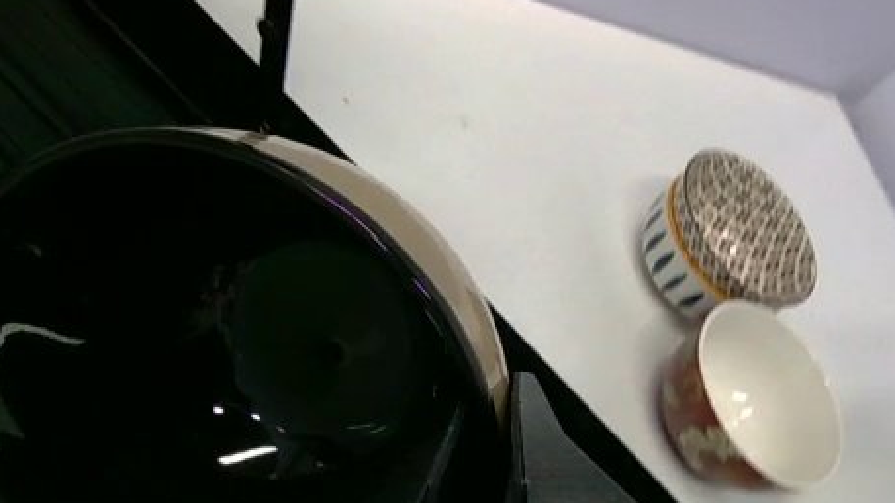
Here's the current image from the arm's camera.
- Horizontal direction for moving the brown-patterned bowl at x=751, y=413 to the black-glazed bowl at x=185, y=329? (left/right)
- Left
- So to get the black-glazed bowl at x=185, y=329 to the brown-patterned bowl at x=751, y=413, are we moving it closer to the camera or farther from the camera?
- Farther
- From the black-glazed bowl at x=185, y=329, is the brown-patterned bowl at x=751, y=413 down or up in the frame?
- Down
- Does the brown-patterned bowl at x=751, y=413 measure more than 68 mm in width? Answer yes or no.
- Yes
